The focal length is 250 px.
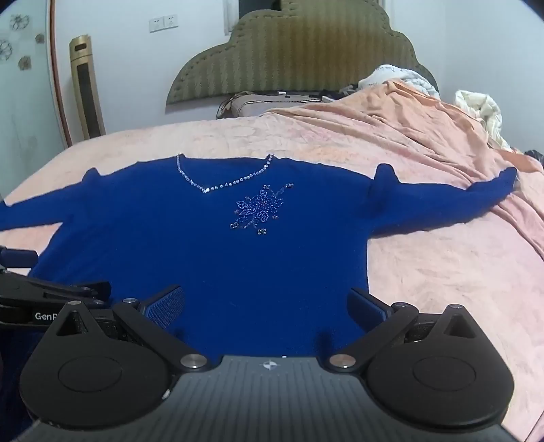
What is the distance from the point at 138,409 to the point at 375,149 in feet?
1.813

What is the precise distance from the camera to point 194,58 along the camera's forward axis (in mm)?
1188

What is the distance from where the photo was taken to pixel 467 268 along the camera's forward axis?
0.220 m

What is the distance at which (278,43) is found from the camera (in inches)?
48.57

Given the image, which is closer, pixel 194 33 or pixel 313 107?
pixel 313 107

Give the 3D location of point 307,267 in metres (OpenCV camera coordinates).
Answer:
(0.037, 0.038, 0.239)

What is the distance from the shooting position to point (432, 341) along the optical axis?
5.7cm

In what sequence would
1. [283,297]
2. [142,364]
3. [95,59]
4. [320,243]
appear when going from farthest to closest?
[95,59] > [320,243] > [283,297] > [142,364]

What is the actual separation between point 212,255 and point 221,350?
11.0cm

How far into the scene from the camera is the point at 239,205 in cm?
33.1

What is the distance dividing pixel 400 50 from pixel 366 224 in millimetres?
1934

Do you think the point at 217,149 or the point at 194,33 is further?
the point at 194,33

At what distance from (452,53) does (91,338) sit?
2643 millimetres

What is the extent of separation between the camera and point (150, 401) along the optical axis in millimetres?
39

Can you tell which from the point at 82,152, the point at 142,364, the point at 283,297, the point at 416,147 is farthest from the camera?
the point at 82,152

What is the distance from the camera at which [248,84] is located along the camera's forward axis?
135.6cm

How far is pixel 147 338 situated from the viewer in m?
0.064

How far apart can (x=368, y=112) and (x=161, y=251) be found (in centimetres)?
69.6

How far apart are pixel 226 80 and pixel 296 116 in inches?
35.20

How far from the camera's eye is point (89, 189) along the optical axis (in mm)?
378

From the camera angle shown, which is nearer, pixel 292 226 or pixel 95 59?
pixel 292 226

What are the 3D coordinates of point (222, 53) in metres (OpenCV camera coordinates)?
(-0.268, -1.017, 1.208)

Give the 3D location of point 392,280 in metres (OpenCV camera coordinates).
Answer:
(0.119, 0.051, 0.220)
